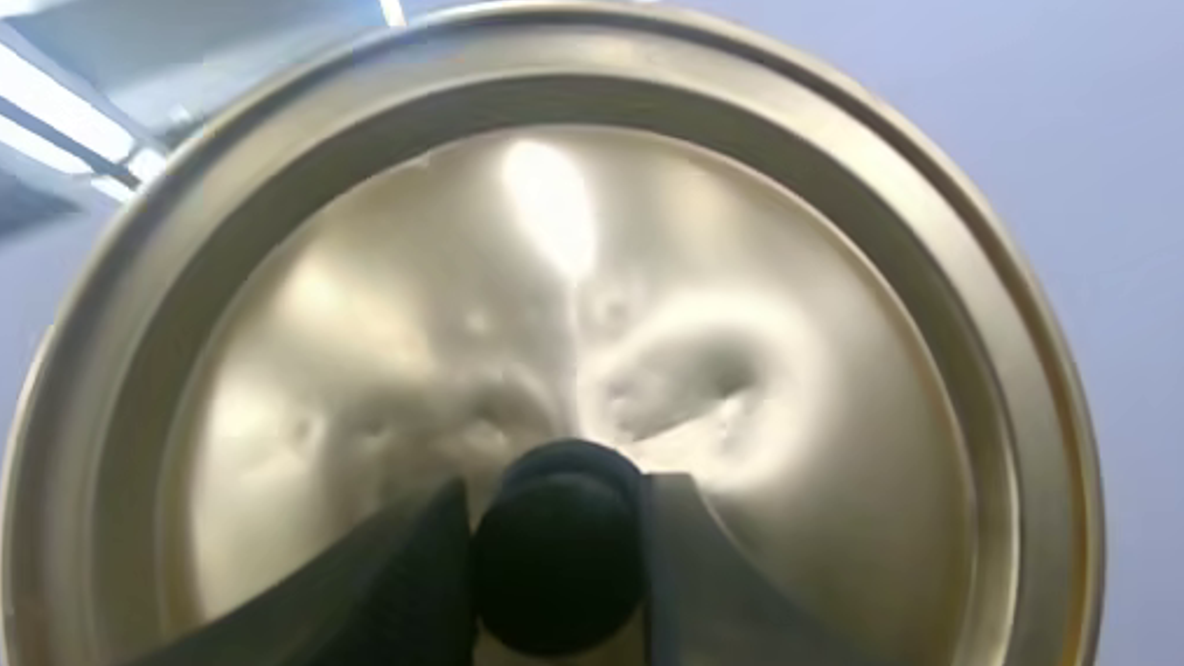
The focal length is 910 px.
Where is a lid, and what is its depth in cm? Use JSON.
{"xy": [519, 225], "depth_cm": 14.7}
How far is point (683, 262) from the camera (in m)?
0.15
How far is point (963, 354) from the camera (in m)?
0.14
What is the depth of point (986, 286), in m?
0.14
